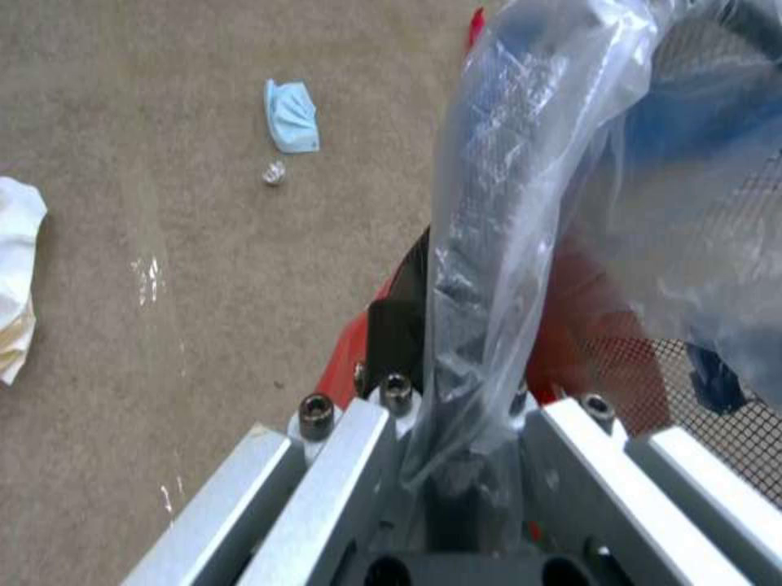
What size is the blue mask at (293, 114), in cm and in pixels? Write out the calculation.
Real size ≈ 7.8 cm
Edge pixels: (267, 118), (314, 112)
Size in pixels = sqrt((314 - 267)^2 + (118 - 112)^2) = 47 px
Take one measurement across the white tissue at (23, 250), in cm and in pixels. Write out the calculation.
Real size ≈ 18.8 cm
Edge pixels: (23, 184), (23, 364)
Size in pixels = 364 - 184 = 180 px
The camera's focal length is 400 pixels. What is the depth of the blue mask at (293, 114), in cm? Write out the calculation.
Depth = focal length * real size / size in pixels = 400 * 7.8 / 47 = 66.4 cm
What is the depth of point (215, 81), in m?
0.670
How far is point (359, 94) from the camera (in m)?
0.746
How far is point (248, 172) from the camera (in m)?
0.608
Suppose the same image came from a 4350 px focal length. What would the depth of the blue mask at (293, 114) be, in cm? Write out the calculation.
Depth = focal length * real size / size in pixels = 4350 * 7.8 / 47 = 721.9 cm
